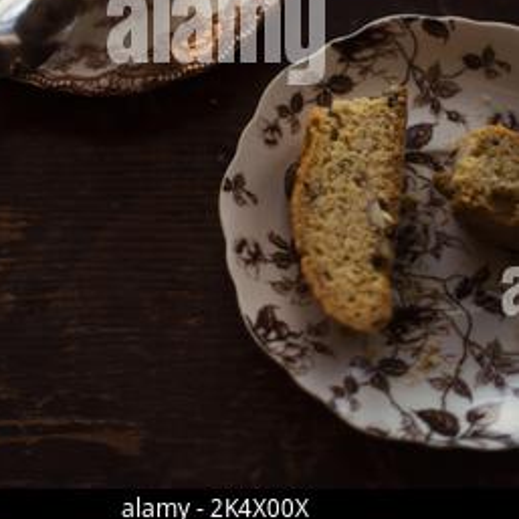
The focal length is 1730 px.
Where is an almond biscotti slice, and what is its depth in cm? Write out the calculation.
Pixel: (352, 206)
Edges: (344, 324), (358, 99)
Span in pixels = √((358 - 344)² + (324 - 99)²) = 225 px
Real span ≈ 8.2 cm
Depth = focal length × real span / span in pixels = 1730 × 8.2 / 225 = 63.0 cm
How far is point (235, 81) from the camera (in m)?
0.67
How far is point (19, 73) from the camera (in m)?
0.67
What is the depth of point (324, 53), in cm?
65.6
